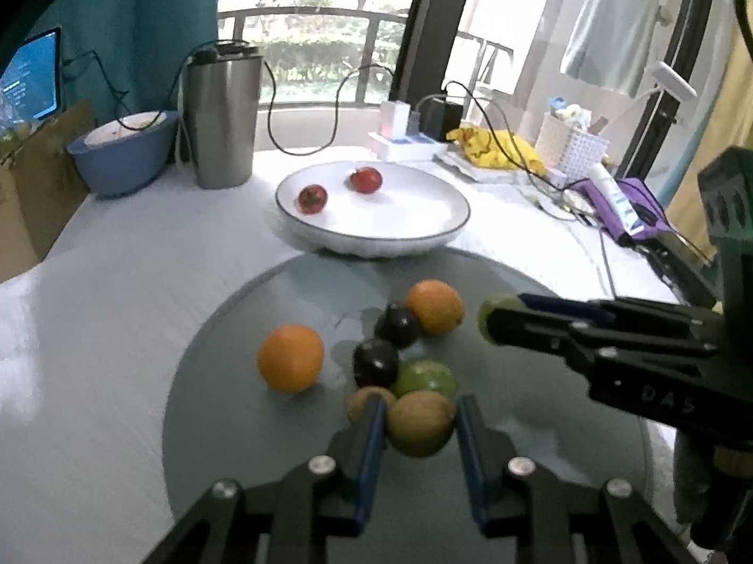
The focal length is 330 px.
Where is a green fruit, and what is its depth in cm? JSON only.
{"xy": [422, 375], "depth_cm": 15.7}
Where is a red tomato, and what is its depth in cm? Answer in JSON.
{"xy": [366, 180], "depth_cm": 30.9}
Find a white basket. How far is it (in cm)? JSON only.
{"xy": [567, 150], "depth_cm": 43.9}
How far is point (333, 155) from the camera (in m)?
0.404
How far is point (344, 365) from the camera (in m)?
0.181
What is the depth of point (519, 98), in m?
0.624
